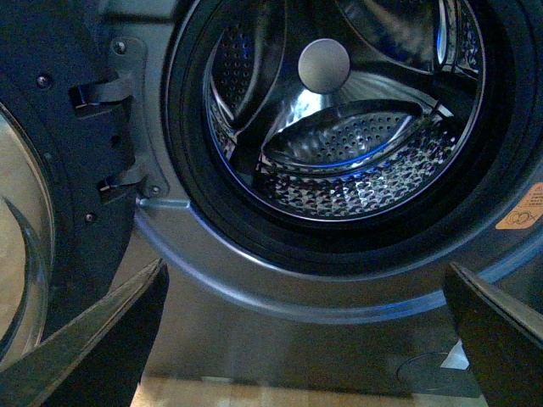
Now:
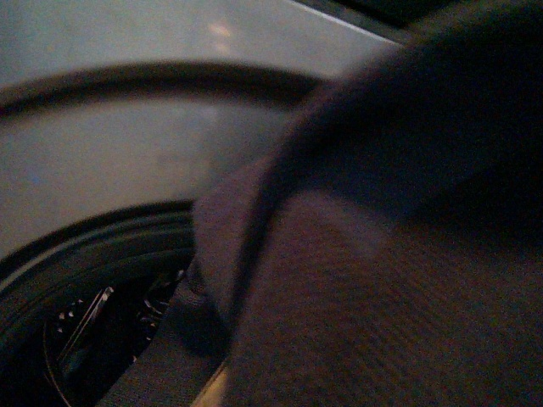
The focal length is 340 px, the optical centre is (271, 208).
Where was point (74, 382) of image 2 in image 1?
on the gripper
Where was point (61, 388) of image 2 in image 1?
on the gripper
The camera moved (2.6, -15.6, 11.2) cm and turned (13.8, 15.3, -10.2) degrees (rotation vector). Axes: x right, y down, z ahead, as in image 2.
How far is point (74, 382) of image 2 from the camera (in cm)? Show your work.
In image 1: it moves with the camera, so can't triangulate
Depth by eye: about 6.4 cm
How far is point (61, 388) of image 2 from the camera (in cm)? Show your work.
In image 1: it moves with the camera, so can't triangulate
Depth by eye: about 6.0 cm
